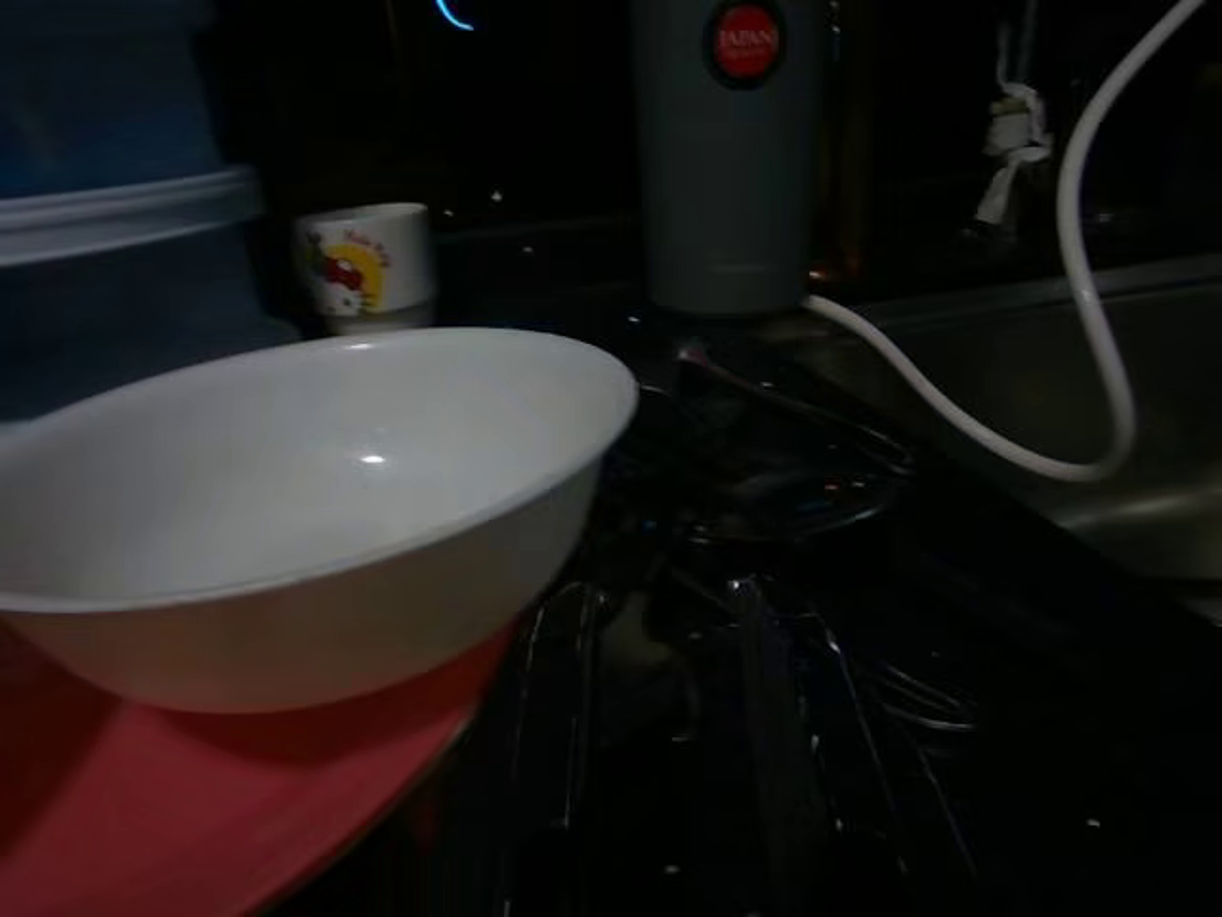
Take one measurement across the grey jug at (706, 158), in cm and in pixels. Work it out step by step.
Actual size ~ 11.0 cm
Opposite edges: (640, 158), (816, 158)
Size in pixels = 816 - 640 = 176 px
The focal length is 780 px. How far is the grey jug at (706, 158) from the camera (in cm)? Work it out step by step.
Depth = focal length * actual size / size in pixels = 780 * 11.0 / 176 = 48.8 cm
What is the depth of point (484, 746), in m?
0.074
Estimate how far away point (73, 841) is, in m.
0.152
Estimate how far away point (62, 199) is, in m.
0.334
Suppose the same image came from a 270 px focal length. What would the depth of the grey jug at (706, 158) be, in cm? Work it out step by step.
Depth = focal length * actual size / size in pixels = 270 * 11.0 / 176 = 16.9 cm
